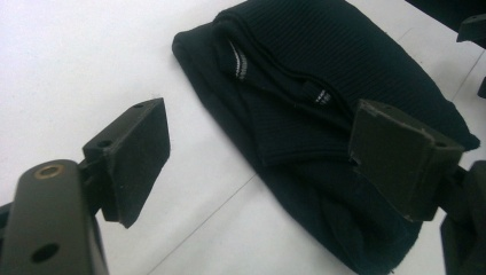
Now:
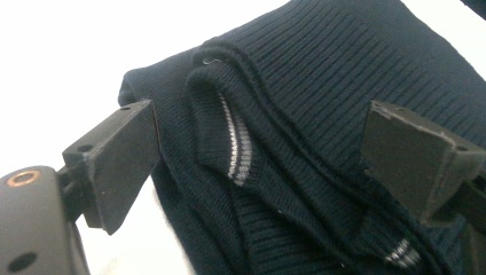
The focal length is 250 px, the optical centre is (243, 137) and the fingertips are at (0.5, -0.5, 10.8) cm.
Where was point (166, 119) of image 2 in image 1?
[201, 53]
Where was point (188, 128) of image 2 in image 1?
[213, 55]
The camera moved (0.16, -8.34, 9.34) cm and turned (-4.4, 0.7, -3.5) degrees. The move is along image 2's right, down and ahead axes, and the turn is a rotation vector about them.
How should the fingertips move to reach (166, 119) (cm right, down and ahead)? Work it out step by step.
Match in image 1: (201, 53)
Lens distortion: small
Corrected for the turn = (201, 53) rotated by (4.4, -0.7, 3.5) degrees = (203, 28)
Shift in y = 28 − 119 = -91 px
Pixels from centre = 28 − 137 = -109 px
Depth = (focal length × move down − pixels from centre × move ahead) ÷ shift = (250 × (-8.34) − (-109) × 9.34) ÷ (-91) = (-2085 − (-1018.06)) ÷ (-91) = -1066.94 ÷ (-91) = 11.7 cm
Right of the camera = (x − centre x) × depth ÷ focal length = (166 − 243) × 11.7 ÷ 250 = -3.6 cm
Down from the camera = (y − centre y) × depth ÷ focal length = (119 − 137) × 11.7 ÷ 250 = -0.8 cm
From the fingertips = (right, down, depth) − fingertips = (-3.6, -0.8, 11.7) − (0.5, -0.5, 10.8) = (-4.1, -0.3, 0.9) cm
Between the fingers? maybe
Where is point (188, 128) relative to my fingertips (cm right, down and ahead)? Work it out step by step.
Match in image 1: (213, 55)
Lens distortion: small
Corrected for the turn = (213, 55) rotated by (4.4, -0.7, 3.5) degrees = (215, 31)
Shift in y = 31 − 128 = -97 px
Pixels from centre = 31 − 137 = -106 px
Depth = (focal length × move down − pixels from centre × move ahead) ÷ shift = (250 × (-8.34) − (-106) × 9.34) ÷ (-97) = (-2085 − (-990.04)) ÷ (-97) = -1094.96 ÷ (-97) = 11.3 cm
Right of the camera = (x − centre x) × depth ÷ focal length = (188 − 243) × 11.3 ÷ 250 = -2.5 cm
Down from the camera = (y − centre y) × depth ÷ focal length = (128 − 137) × 11.3 ÷ 250 = -0.4 cm
From the fingertips = (right, down, depth) − fingertips = (-2.5, -0.4, 11.3) − (0.5, -0.5, 10.8) = (-3.0, 0.1, 0.5) cm
Between the fingers? maybe
